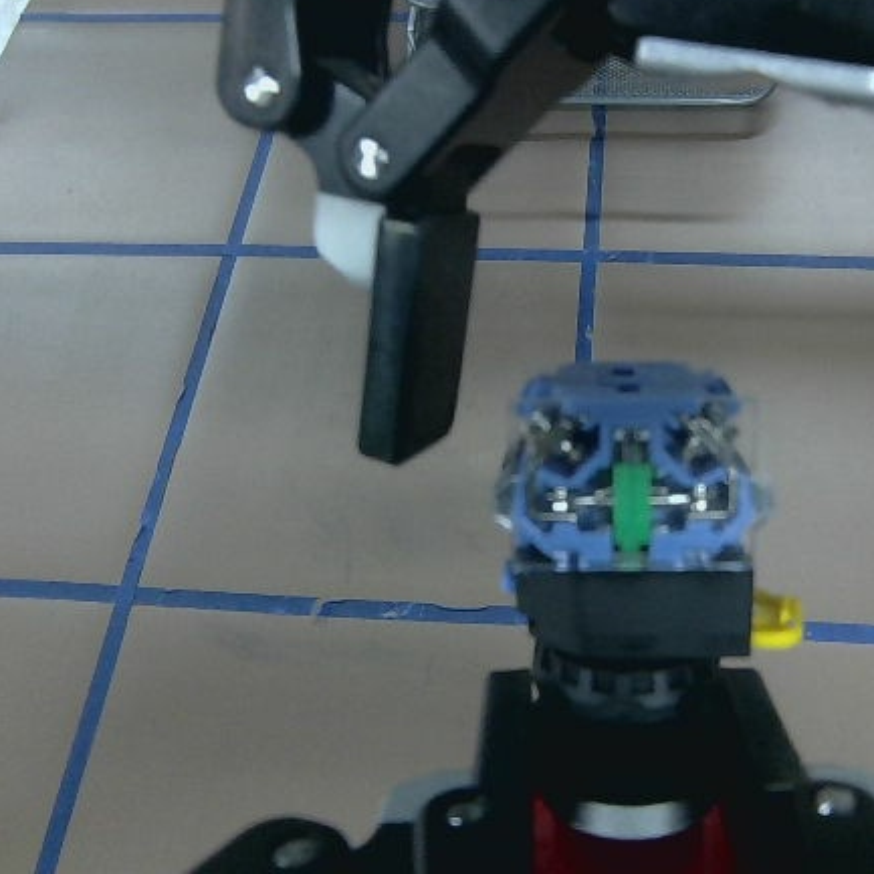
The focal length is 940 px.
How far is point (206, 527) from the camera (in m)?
0.52
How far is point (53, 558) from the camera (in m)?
0.52
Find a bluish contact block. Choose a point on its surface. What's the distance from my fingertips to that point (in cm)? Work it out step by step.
Where the fingertips would meet: at (621, 728), depth ≈ 16.0 cm
Bluish contact block: at (628, 489), depth ≈ 12.4 cm
Forward = object depth - fingertip depth = 12.4 - 16.0 = -3.6 cm
Right of the fingertips ≈ -0.2 cm
Down from the fingertips ≈ -4.5 cm
Distance = √(forward² + right² + down²) = √((-3.6)² + (-0.2)² + (-4.5)²) = 5.8 cm
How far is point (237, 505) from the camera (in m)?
0.53
